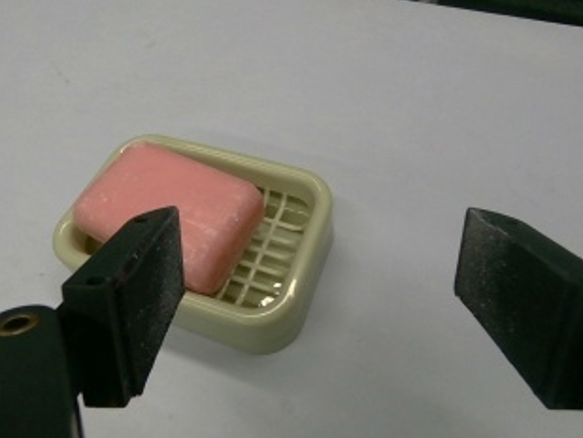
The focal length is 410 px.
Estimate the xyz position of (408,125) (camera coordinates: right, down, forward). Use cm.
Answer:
(7.4, -5.9, 26.0)

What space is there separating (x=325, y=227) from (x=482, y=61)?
19.5cm

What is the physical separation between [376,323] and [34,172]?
228 millimetres

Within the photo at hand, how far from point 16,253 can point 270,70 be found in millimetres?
202

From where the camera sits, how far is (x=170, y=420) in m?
0.173

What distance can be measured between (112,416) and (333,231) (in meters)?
0.131

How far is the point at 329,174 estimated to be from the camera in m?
0.242

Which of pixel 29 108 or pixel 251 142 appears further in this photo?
pixel 29 108

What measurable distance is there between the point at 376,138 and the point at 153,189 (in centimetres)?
14.0

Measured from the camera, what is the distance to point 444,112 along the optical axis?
266mm

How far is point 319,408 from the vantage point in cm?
17.3

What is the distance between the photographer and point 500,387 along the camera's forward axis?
0.174 m

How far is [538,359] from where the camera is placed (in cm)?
7.4

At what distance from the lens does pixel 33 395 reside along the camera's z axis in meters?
0.051

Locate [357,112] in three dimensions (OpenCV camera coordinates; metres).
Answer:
(0.043, -0.070, 0.269)

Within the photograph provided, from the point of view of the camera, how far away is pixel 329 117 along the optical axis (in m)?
0.268

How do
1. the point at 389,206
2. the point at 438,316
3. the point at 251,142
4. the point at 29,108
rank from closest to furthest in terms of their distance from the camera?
the point at 438,316 → the point at 389,206 → the point at 251,142 → the point at 29,108

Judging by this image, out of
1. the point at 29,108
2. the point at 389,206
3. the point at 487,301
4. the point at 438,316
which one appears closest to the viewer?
the point at 487,301

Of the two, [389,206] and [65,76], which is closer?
[389,206]

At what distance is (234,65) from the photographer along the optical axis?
30.5 centimetres

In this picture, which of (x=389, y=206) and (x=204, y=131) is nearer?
(x=389, y=206)

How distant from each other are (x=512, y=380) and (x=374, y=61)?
22.3 centimetres

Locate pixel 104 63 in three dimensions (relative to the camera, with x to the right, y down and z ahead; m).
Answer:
(-0.146, -0.122, 0.317)
